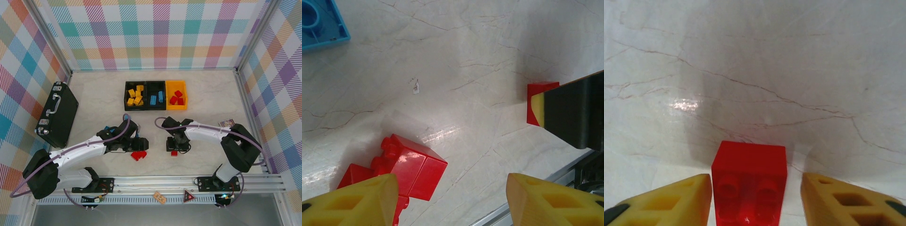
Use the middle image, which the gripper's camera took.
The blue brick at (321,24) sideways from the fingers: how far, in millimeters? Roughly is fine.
Lining my fingers up with the blue brick at (321,24) takes a sideways move of 68 millimeters left.

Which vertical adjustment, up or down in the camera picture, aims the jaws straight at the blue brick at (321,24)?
In the camera picture, the vertical way to aim at the blue brick at (321,24) is up.

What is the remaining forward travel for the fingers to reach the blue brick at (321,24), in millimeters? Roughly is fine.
Along the tool axis, the blue brick at (321,24) sits beyond the tool tip by 38 millimeters.

